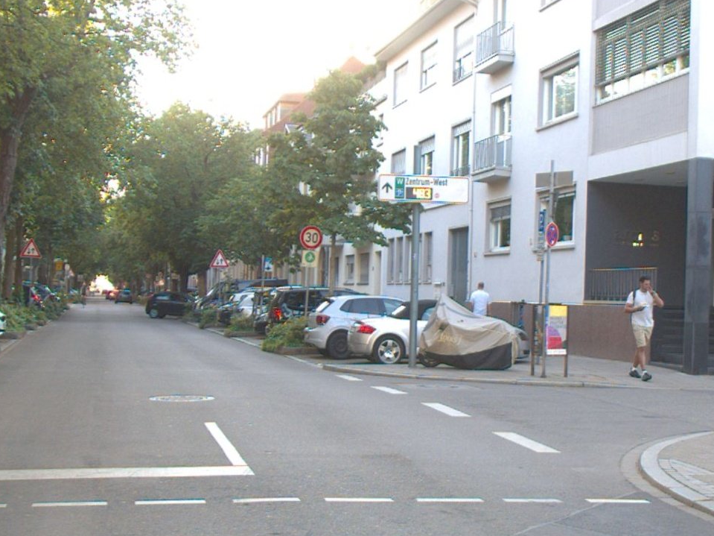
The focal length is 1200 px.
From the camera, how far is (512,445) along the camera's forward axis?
39.1ft

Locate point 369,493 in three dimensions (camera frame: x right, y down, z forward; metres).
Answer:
(0.09, 1.60, 8.95)

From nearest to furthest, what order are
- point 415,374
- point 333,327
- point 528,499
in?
point 528,499, point 415,374, point 333,327

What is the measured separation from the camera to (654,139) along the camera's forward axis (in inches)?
1001

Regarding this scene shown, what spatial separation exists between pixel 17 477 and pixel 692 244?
16798mm

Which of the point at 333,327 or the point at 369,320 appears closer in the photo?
the point at 369,320

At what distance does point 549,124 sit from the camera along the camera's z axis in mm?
31539

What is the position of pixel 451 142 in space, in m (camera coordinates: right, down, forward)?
(3.17, -3.99, 40.14)

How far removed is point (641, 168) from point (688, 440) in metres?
14.1

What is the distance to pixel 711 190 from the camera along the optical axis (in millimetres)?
23314

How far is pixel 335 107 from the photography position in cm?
3093

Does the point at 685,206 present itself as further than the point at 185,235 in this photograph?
No

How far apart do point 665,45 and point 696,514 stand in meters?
18.2

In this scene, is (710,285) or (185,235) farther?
(185,235)

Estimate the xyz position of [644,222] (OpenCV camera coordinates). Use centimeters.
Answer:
(693, -105, 2879)

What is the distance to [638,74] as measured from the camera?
26820mm

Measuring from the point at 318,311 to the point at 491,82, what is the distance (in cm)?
1111

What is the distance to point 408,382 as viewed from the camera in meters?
20.3

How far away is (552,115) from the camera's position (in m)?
31.9

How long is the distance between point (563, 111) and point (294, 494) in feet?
76.7

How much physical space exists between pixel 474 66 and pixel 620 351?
13793 mm

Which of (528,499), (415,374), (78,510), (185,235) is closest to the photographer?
(78,510)

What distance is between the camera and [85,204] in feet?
161
